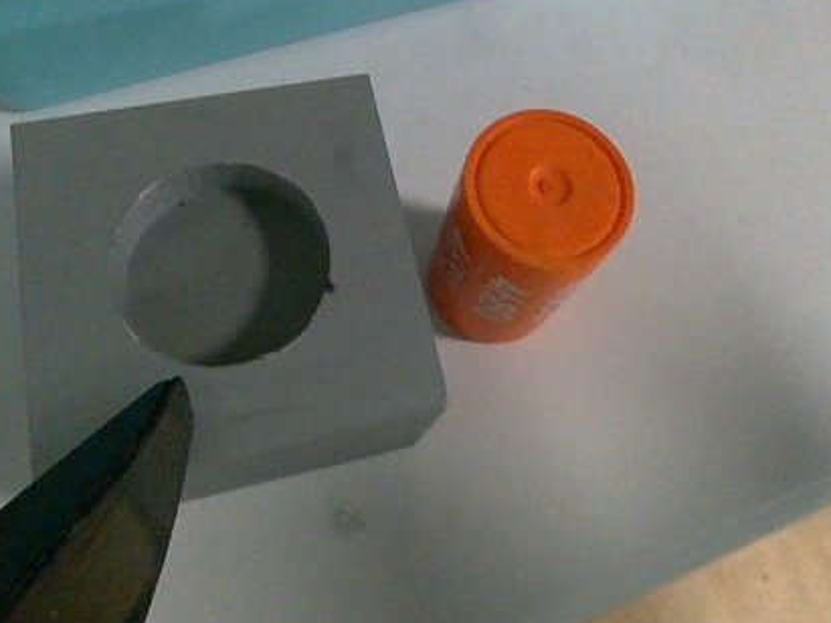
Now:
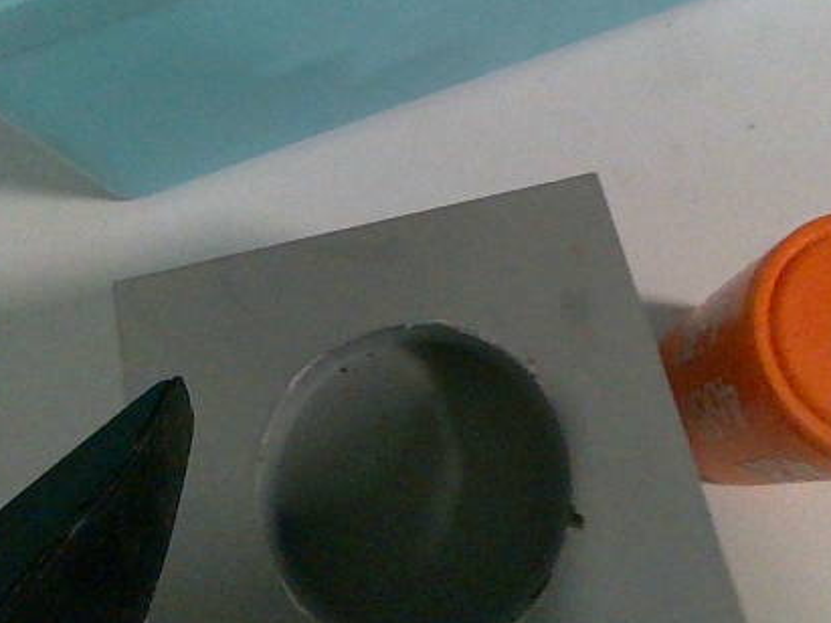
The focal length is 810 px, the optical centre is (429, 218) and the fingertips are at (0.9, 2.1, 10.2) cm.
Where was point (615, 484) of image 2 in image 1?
[359, 266]
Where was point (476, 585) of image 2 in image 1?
[261, 333]
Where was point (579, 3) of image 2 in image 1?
out of view
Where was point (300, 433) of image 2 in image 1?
[147, 242]
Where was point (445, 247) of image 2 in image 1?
[259, 114]
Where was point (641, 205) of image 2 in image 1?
[436, 140]
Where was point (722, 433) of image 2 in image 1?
[461, 276]
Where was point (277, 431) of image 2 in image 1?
[128, 229]
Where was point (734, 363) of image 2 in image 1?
[458, 212]
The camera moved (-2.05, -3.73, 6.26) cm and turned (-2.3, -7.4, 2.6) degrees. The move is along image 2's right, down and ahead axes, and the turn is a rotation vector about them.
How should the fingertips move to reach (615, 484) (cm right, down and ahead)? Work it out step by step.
Match in image 1: (359, 266)
Lens distortion: small
Corrected for the turn = (359, 266) rotated by (2.3, 7.4, -2.6) degrees = (465, 234)
Disparity in y = 234 − 484 = -250 px
Pixels from centre = 234 − 218 = 16 px
Depth = (focal length × move down − pixels from centre × move ahead) / disparity = (810 × (-3.73) − 16 × 6.26) / (-250) = (-3021.3 − 100.16) / (-250) = -3121.46 / (-250) = 12.5 cm
Right of the camera = (x − centre x) × depth / focal length = (615 − 429) × 12.5 / 810 = 2.9 cm
Down from the camera = (y − centre y) × depth / focal length = (484 − 218) × 12.5 / 810 = 4.1 cm
From the fingertips = (right, down, depth) − fingertips = (2.9, 4.1, 12.5) − (0.9, 2.1, 10.2) = (2.0, 2.0, 2.3) cm
Would the fingertips close on that exact spot? no
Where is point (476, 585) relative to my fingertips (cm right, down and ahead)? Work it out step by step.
Match in image 1: (261, 333)
Lens distortion: small
Corrected for the turn = (261, 333) rotated by (2.3, 7.4, -2.6) degrees = (373, 303)
Disparity in y = 303 − 585 = -282 px
Pixels from centre = 303 − 218 = 85 px
Depth = (focal length × move down − pixels from centre × move ahead) / disparity = (810 × (-3.73) − 85 × 6.26) / (-282) = (-3021.3 − 532.1) / (-282) = -3553.4 / (-282) = 12.6 cm
Right of the camera = (x − centre x) × depth / focal length = (476 − 429) × 12.6 / 810 = 0.7 cm
Down from the camera = (y − centre y) × depth / focal length = (585 − 218) × 12.6 / 810 = 5.7 cm
From the fingertips = (right, down, depth) − fingertips = (0.7, 5.7, 12.6) − (0.9, 2.1, 10.2) = (-0.2, 3.6, 2.4) cm
Would the fingertips close on that exact spot? no
